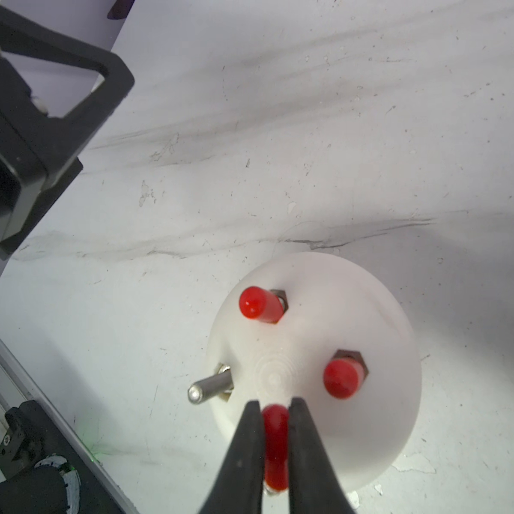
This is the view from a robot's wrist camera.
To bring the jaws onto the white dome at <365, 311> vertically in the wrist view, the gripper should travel 0.3 in up.
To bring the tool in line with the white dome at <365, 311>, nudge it right.
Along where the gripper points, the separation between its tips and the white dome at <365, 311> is 1.6 in.
